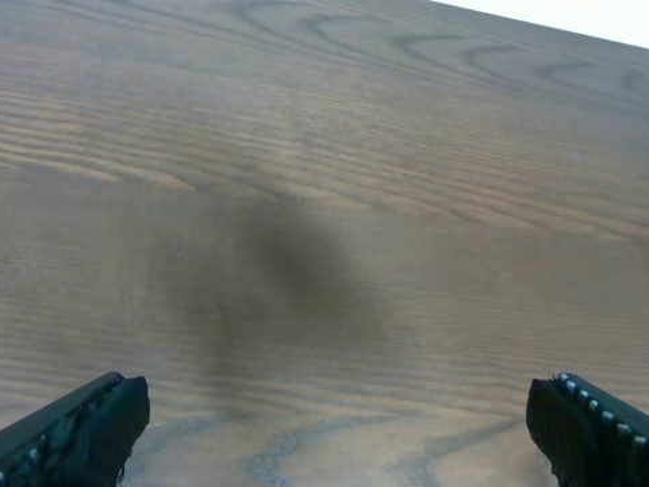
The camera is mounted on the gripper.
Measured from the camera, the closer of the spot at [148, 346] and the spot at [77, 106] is the spot at [148, 346].
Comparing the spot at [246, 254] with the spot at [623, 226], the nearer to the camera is the spot at [246, 254].
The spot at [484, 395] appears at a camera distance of 35 cm.
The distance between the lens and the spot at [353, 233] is 40 cm.
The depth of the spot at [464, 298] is 39 cm.
